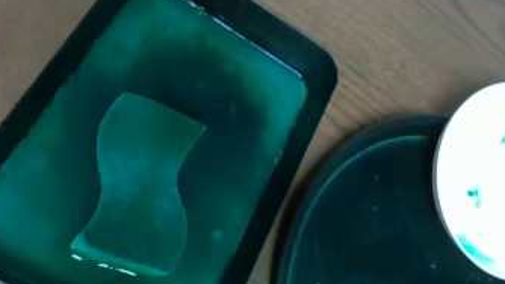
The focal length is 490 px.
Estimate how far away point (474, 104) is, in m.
0.451
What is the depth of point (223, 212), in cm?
37.5
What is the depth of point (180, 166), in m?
0.369
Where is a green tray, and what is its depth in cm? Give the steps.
Location: (112, 203)
Endpoints: (31, 86), (277, 209)
Size in the image = √((277 − 31)² + (209 − 86)²) = 275 px
True size ≈ 19.9 cm
Depth = focal length × true size ÷ size in the image = 490 × 19.9 ÷ 275 = 35.5 cm
